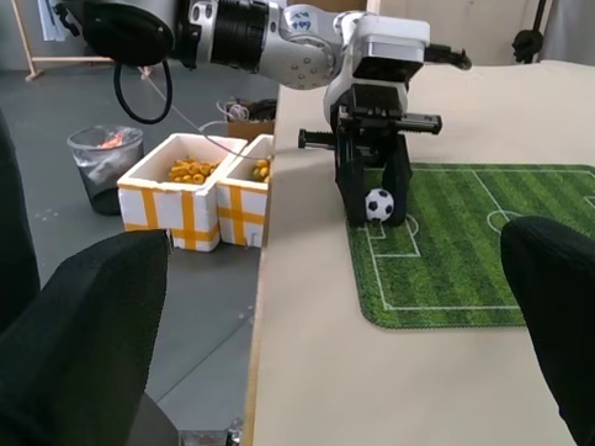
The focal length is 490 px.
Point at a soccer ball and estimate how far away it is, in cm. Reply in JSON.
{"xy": [380, 205], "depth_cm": 33.1}
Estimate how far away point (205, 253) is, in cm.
149.1
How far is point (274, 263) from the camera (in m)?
0.302
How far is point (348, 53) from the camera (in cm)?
35.3
